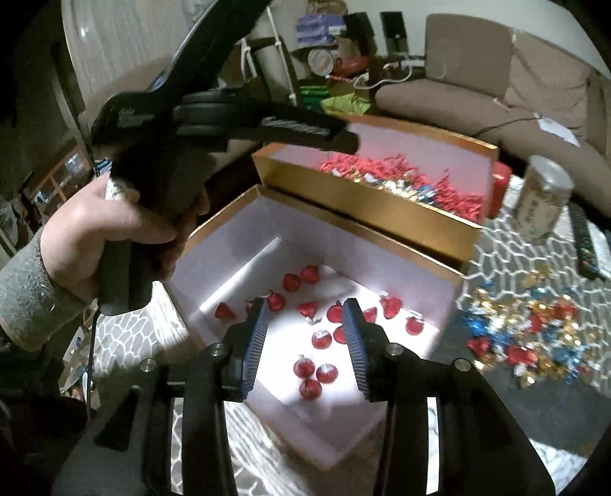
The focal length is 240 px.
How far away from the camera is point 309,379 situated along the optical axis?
199 millimetres

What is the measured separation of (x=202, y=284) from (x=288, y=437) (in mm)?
214

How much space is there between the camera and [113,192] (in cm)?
8.9

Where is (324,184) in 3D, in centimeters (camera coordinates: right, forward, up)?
(1.9, 20.1, 5.4)

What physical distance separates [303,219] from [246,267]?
0.113 metres

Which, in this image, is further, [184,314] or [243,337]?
[184,314]

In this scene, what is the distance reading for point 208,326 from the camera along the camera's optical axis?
250 mm

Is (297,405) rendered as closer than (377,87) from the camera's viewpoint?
Yes

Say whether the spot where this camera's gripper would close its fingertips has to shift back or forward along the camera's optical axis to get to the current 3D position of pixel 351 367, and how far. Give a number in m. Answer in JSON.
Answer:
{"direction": "forward", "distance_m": 0.070}

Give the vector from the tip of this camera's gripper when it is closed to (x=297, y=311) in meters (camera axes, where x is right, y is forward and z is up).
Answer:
(-0.008, 0.126, -0.035)

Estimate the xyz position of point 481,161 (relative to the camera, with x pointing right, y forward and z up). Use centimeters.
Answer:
(20.3, 20.0, 9.6)

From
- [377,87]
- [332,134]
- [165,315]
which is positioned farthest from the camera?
[377,87]

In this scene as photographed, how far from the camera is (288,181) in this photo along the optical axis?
0.780 feet

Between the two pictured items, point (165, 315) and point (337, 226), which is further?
point (165, 315)

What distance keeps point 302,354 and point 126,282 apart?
174 mm

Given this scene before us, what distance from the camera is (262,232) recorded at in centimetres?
31.7

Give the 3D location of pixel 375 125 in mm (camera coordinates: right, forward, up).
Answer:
(96, 276, 161)

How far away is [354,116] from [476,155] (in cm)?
17.2

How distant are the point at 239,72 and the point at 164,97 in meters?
1.194

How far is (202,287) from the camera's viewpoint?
27.6 cm

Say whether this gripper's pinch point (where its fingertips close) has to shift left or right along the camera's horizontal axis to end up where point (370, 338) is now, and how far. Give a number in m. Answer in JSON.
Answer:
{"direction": "right", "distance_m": 0.026}

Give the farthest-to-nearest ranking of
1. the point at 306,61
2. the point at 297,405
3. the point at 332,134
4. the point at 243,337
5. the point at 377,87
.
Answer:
1. the point at 306,61
2. the point at 377,87
3. the point at 297,405
4. the point at 332,134
5. the point at 243,337

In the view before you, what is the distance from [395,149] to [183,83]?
0.276m

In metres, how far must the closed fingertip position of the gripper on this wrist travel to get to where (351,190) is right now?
0.103

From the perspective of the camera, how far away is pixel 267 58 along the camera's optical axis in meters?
1.114

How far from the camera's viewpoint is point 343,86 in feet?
3.672

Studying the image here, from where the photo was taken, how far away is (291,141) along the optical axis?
103 millimetres
